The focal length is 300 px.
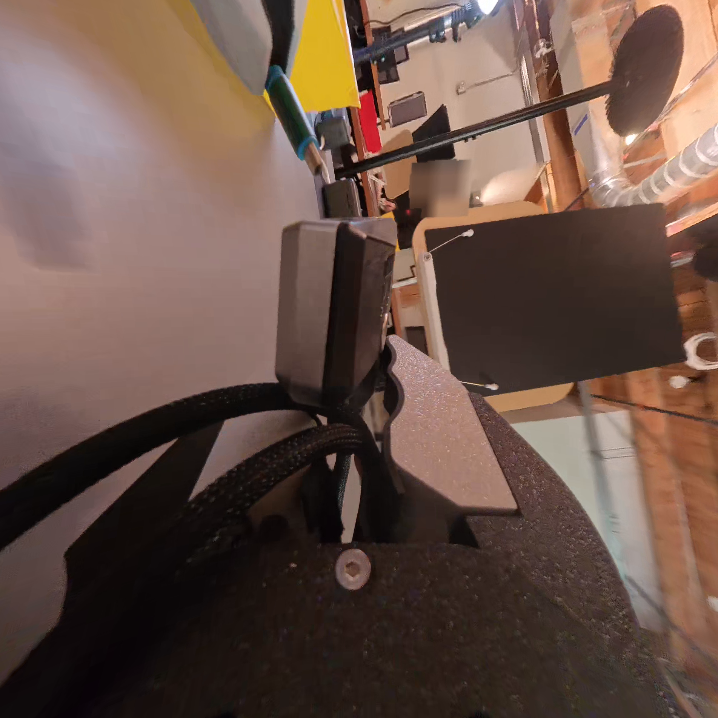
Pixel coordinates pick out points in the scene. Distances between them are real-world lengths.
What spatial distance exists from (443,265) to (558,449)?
4.89m

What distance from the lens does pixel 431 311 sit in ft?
1.59

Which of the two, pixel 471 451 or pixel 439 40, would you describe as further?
pixel 439 40

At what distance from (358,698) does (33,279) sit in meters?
0.15

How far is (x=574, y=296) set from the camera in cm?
51.5

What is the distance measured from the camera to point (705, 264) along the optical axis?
2138 mm

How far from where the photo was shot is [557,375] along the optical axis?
51.1cm

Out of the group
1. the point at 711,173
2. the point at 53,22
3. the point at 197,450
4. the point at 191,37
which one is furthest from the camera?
the point at 711,173

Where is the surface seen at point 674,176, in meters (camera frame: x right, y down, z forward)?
(2.091, -1.214, 2.027)

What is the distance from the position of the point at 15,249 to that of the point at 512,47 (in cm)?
661.2

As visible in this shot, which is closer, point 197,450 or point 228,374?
point 197,450

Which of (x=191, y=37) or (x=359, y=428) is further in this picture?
(x=191, y=37)

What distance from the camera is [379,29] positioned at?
2.75 m

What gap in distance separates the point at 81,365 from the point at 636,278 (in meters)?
0.73

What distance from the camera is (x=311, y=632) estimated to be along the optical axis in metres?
0.04

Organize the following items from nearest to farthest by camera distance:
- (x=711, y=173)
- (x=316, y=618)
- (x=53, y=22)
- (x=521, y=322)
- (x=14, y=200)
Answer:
(x=316, y=618) < (x=14, y=200) < (x=53, y=22) < (x=521, y=322) < (x=711, y=173)

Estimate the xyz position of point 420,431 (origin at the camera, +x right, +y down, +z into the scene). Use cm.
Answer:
(1.6, 1.9, 8.1)

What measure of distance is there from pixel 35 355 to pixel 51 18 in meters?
0.14

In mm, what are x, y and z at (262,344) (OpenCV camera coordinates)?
(-80, -12, 253)

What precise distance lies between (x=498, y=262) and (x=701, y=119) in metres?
3.53

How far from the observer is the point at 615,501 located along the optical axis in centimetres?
408.7

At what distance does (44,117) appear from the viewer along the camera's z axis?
0.12 metres

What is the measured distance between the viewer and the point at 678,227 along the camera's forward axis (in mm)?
2304
